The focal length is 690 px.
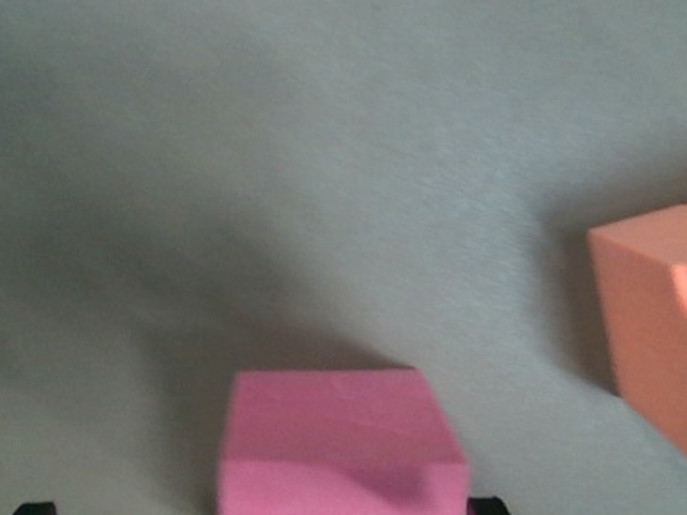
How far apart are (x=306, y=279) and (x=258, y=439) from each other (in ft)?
0.19

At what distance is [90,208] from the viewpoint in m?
0.21

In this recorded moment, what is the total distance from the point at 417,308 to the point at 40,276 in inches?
4.65

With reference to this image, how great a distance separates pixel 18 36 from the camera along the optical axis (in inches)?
7.73

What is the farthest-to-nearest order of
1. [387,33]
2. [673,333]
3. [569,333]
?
1. [569,333]
2. [387,33]
3. [673,333]

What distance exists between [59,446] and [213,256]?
8.1 centimetres

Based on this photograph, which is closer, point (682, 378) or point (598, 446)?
point (682, 378)

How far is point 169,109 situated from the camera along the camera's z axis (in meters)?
0.20

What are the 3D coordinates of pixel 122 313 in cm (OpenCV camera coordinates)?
(-6.9, 1.8, 21.3)

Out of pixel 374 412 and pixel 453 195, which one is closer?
pixel 374 412

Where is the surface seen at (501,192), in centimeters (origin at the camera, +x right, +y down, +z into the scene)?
(4.8, -2.0, 21.5)

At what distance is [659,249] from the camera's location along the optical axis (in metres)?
0.19

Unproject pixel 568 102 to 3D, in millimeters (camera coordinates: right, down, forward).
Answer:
(68, -47, 212)

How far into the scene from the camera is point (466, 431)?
9.03 inches

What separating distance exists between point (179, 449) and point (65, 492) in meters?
0.04

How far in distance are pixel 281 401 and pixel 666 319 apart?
0.344 ft

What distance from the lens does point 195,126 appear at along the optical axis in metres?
0.20

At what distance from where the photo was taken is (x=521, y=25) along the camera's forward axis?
0.21 m

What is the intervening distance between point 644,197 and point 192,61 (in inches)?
5.69

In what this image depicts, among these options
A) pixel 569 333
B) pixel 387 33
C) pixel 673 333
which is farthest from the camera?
pixel 569 333

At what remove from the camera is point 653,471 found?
23.7 cm

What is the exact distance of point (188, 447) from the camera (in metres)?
0.22

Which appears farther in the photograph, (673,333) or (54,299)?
(54,299)
